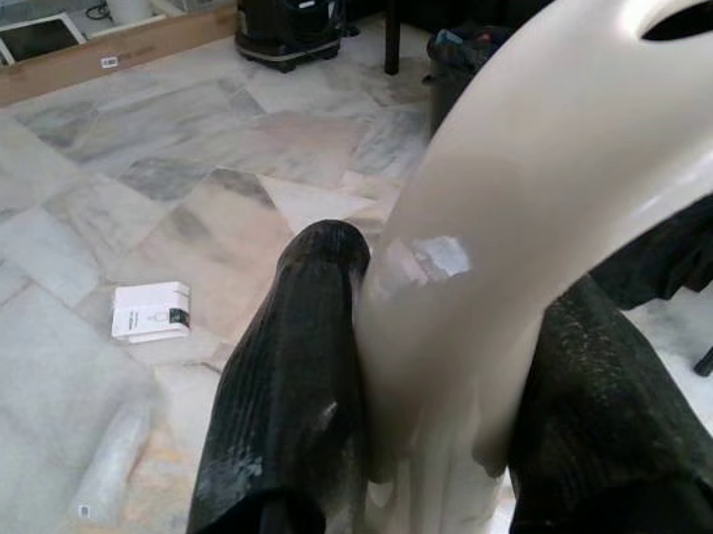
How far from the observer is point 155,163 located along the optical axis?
133.4 cm

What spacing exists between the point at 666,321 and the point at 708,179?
40.73 inches

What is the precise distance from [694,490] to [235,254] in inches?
41.79

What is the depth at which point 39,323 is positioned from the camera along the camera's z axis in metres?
0.981

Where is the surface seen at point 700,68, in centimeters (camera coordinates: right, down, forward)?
(4.7, -2.7, 7.0)

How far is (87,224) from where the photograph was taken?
1.175 m

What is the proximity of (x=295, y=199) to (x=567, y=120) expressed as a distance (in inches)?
45.48

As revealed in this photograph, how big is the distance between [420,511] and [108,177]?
1390 millimetres

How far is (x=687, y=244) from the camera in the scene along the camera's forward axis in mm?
957

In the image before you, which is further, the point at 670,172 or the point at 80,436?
the point at 80,436

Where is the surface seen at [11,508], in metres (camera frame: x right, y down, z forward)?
(-0.491, 0.343, 0.763)

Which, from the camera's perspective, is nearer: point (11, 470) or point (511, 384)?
point (511, 384)

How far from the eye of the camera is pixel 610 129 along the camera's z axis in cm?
7.7

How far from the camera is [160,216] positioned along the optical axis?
1.187m

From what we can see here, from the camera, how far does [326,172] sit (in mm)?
1289

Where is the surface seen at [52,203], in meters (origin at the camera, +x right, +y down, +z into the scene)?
(-0.711, -0.149, 1.230)

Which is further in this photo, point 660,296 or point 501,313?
point 660,296

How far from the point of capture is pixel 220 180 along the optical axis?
4.196 ft

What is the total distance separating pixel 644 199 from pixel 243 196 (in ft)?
3.953

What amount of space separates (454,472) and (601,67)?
6.4 centimetres

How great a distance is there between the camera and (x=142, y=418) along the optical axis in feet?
2.647
